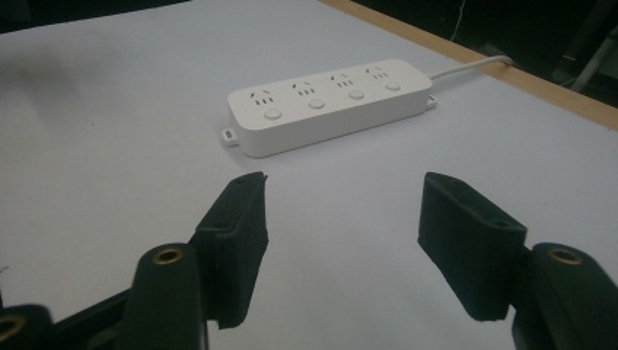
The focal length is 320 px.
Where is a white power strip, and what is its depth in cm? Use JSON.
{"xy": [300, 111], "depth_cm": 27.9}
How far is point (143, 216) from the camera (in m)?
0.235
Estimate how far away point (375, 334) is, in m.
0.184
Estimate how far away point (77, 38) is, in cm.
43.3
